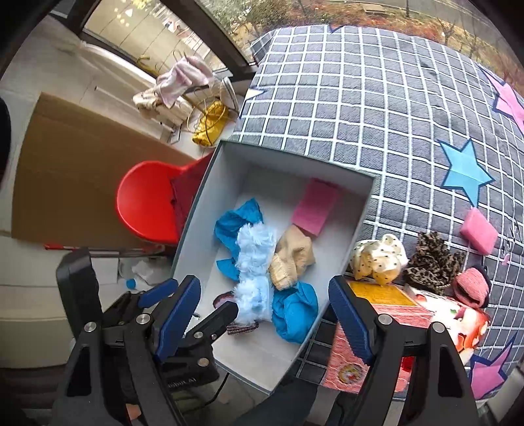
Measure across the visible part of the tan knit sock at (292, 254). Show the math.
True size ≈ 7.5 cm
Opposite edges: (272, 281), (307, 236)
Apparent size = √((307 − 272)² + (281 − 236)²) = 57 px
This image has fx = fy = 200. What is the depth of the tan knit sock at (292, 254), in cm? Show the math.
Distance from the camera = focal length × true size / apparent size = 200 × 7.5 / 57 = 26.3 cm
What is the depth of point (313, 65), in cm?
31.4
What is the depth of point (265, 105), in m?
0.346
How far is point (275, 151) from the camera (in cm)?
22.7
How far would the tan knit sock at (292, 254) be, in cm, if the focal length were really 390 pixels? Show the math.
Distance from the camera = focal length × true size / apparent size = 390 × 7.5 / 57 = 51.3 cm
